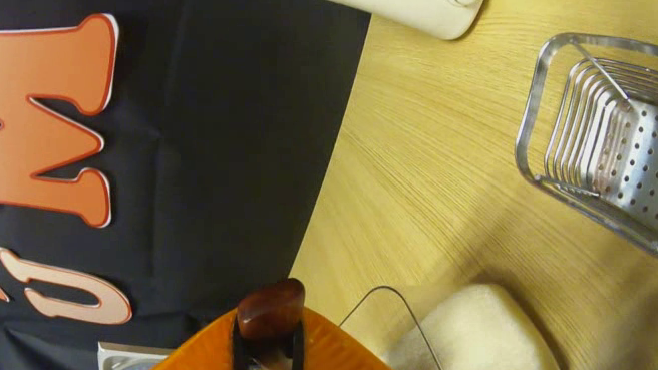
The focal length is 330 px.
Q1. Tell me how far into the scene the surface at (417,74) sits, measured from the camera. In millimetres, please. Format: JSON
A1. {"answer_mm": 367}

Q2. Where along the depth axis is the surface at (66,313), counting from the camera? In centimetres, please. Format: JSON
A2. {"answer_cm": 51.5}

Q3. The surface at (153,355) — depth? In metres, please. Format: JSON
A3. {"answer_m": 0.404}

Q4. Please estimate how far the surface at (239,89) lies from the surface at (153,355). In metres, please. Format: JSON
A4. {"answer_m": 0.503}

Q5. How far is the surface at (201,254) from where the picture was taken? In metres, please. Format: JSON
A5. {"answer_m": 0.551}

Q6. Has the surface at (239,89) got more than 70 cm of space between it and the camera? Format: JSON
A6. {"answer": false}

